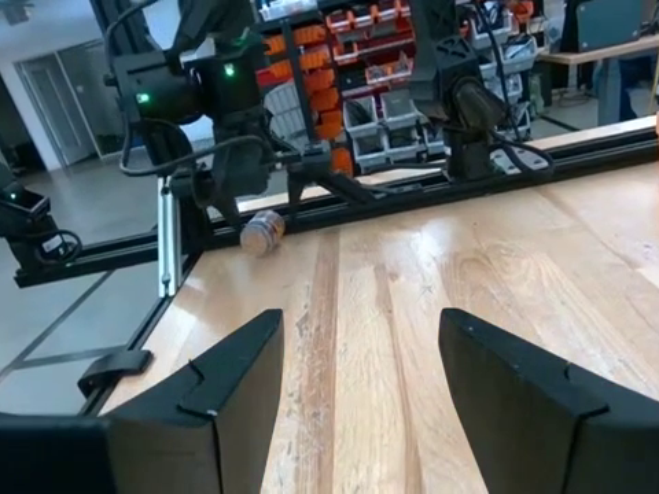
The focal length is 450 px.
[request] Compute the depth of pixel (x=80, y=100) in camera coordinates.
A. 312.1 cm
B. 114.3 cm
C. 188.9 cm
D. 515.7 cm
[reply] D
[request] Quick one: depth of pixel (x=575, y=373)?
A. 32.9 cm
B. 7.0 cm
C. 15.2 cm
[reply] B
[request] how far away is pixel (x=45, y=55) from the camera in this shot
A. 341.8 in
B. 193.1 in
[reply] B
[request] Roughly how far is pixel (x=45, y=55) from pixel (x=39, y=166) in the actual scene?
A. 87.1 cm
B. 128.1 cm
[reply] B
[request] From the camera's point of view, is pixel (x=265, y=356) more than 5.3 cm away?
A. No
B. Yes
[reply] B
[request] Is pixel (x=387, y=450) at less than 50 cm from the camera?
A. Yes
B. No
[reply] A
